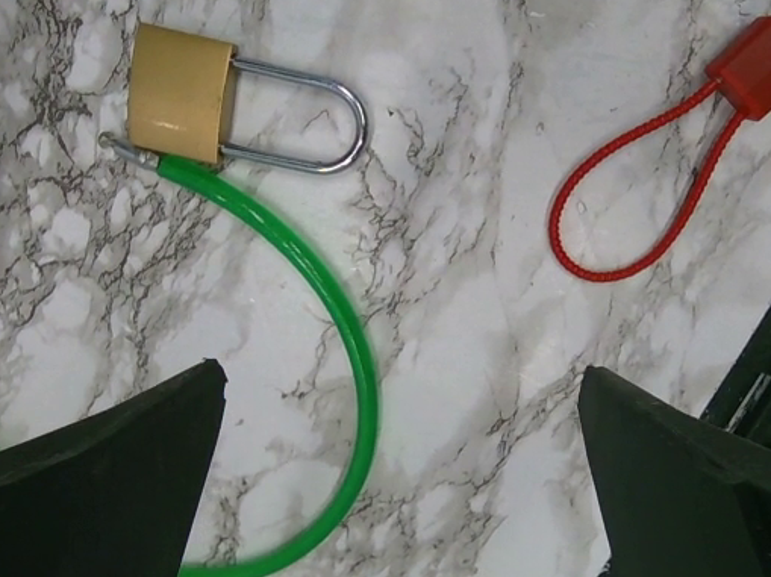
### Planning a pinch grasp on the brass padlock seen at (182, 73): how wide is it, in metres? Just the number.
0.046

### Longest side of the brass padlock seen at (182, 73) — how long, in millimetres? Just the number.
114

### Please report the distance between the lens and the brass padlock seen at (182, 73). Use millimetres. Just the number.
276

